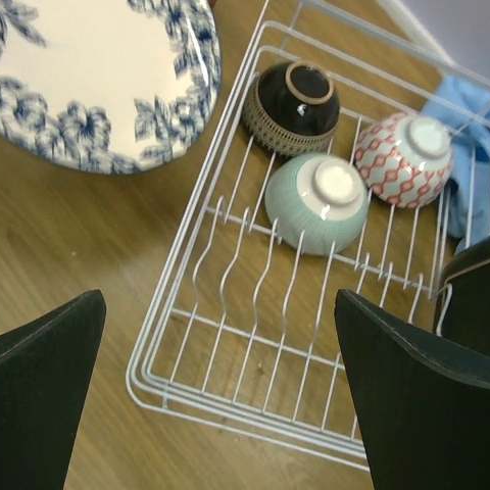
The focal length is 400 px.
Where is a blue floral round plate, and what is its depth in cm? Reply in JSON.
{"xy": [101, 86], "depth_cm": 29.1}
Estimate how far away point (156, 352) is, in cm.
37.5
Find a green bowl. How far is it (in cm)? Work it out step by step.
Position in the image: (316, 194)
Edges: (295, 157), (340, 249)
Apparent size = sqrt((340 - 295)^2 + (249 - 157)^2) = 102 px
True size: about 10.3 cm
Distance from the camera = focal length * true size / apparent size = 400 * 10.3 / 102 = 40.4 cm
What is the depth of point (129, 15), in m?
0.304
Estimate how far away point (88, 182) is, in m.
0.407
